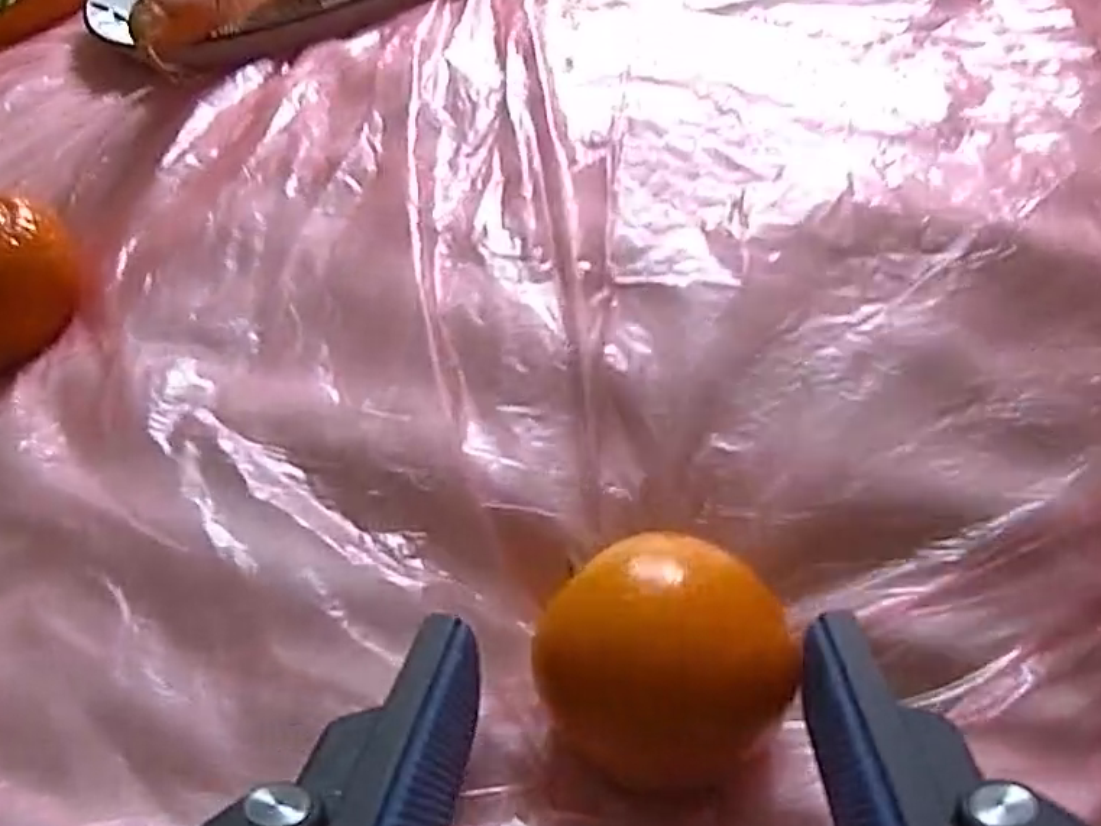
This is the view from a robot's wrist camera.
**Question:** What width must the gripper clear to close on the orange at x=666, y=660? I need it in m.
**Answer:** 0.035 m.

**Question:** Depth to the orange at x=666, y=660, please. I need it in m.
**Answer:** 0.107 m.

